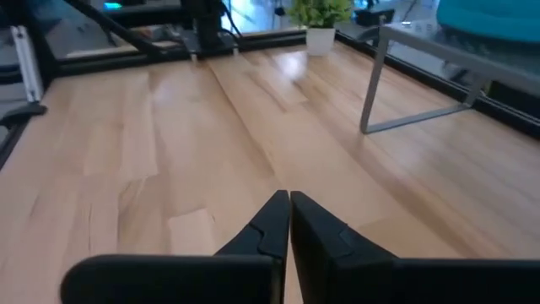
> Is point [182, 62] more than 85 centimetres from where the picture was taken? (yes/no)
No.
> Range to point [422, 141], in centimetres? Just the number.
40.6
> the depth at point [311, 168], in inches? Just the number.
14.2
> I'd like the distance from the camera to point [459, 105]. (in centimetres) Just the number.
48.4
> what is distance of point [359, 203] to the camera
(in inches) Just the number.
12.3
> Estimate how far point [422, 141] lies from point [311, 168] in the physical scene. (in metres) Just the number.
0.182
